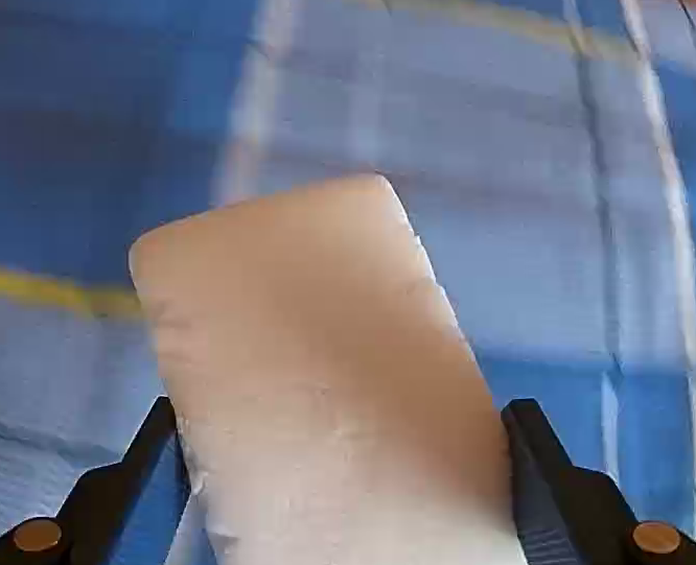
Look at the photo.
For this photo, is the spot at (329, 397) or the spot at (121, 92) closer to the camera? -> the spot at (329, 397)
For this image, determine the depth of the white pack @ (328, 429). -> Close to 0.109m.
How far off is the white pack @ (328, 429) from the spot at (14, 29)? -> Roughly 0.215m in a straight line.
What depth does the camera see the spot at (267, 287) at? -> It's 0.123m away.
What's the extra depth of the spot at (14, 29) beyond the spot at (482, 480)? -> The spot at (14, 29) is farther by 0.114m.
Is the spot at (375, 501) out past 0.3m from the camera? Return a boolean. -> false
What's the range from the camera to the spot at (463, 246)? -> It's roughly 0.218m from the lens.
